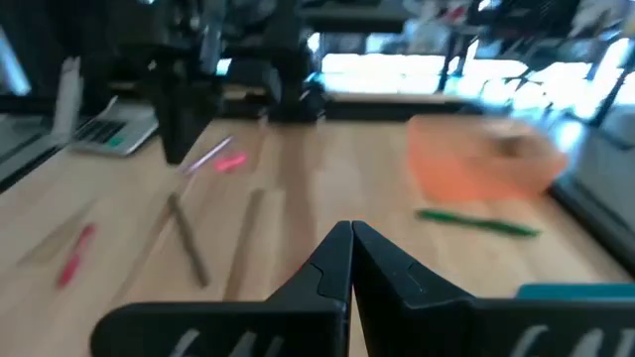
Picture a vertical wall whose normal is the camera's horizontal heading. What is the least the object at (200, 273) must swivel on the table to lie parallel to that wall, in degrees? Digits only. 58
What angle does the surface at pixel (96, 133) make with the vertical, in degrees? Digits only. 80
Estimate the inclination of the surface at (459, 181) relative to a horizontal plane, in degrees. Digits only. 86
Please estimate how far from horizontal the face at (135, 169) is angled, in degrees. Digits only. 0
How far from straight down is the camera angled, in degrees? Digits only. 55
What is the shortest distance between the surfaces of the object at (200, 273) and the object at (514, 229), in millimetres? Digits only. 248
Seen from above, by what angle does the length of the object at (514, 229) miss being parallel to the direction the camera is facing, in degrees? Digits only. 80
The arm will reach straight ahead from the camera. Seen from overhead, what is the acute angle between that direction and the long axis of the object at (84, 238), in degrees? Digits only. 14
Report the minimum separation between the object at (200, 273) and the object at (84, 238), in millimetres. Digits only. 77
